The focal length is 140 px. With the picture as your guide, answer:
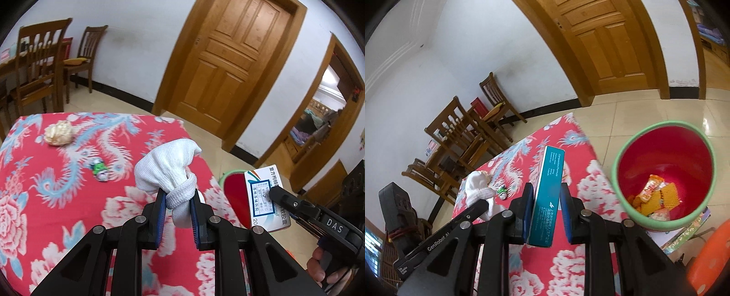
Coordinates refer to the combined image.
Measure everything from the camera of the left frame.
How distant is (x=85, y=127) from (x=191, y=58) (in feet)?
4.598

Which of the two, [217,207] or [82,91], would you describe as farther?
[82,91]

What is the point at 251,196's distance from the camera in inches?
6.23

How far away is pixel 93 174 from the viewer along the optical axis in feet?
0.723

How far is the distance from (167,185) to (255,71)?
61.69 inches

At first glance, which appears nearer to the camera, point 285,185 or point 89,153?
point 89,153

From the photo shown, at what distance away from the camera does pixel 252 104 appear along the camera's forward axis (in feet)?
3.816

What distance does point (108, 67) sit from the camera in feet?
4.272

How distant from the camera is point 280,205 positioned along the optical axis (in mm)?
126

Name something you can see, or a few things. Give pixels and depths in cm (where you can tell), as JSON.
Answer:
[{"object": "knotted white cloth", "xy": [166, 166], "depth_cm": 10.8}, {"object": "red floral table", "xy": [45, 205]}, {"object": "crumpled paper ball", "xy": [59, 136], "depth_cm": 20.3}, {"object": "closed wooden door", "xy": [228, 68], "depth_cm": 119.6}, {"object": "small green wrapper", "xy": [99, 170], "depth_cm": 21.8}]

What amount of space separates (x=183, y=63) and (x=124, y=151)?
4.576 feet

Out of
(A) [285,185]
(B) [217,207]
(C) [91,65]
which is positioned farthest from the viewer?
(A) [285,185]

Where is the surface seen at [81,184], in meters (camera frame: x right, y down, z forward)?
(-0.171, 0.050, 0.198)

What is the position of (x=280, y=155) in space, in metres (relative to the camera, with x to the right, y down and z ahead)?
(1.981, -0.006, 2.239)

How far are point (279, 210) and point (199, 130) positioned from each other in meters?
1.545

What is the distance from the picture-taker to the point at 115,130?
0.326 m

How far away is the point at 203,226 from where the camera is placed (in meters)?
0.074

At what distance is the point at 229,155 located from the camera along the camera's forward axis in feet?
4.905
